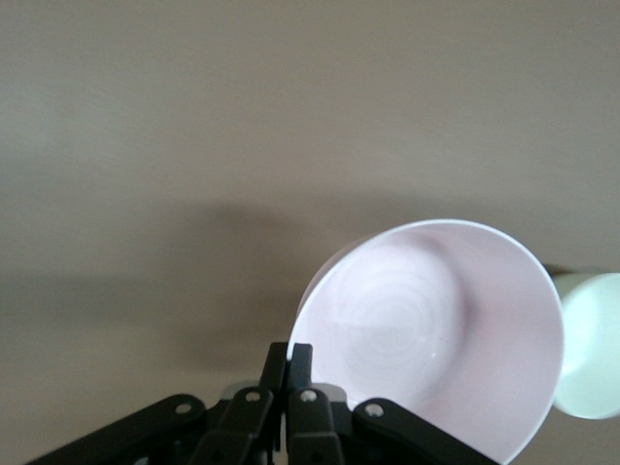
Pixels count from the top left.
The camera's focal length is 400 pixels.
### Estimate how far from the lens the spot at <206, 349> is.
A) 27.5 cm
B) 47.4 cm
A) 27.5 cm

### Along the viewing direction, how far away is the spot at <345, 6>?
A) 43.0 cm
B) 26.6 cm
B) 26.6 cm

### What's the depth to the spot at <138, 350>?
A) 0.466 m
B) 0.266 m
B) 0.266 m

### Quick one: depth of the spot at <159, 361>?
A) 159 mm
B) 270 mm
B) 270 mm

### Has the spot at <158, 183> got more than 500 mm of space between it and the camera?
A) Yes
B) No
B) No

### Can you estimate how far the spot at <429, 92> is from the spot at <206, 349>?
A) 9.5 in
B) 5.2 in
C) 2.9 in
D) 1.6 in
A) 9.5 in

